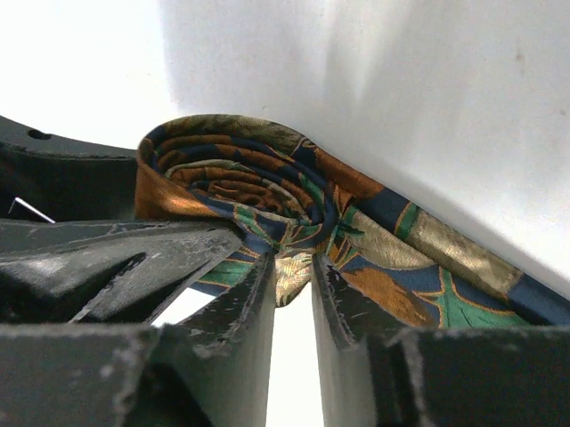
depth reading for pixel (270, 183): 0.156 metres
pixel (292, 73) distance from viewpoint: 0.163 metres
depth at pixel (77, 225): 0.130 metres
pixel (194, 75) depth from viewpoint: 0.205 metres
